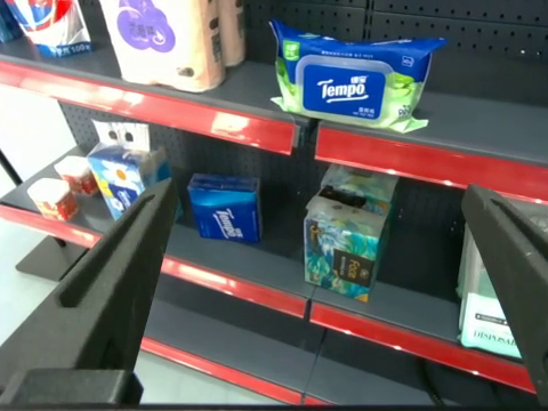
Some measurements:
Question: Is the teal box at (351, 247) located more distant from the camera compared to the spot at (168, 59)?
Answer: Yep.

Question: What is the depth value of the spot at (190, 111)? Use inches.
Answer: It's roughly 20.9 in from the lens.

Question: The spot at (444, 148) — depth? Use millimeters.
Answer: That's 422 mm.

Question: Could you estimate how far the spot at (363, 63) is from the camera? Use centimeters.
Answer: 41.5 cm.

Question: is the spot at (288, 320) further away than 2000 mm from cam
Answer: Nope.

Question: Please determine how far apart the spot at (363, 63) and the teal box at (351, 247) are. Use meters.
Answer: ~0.321 m

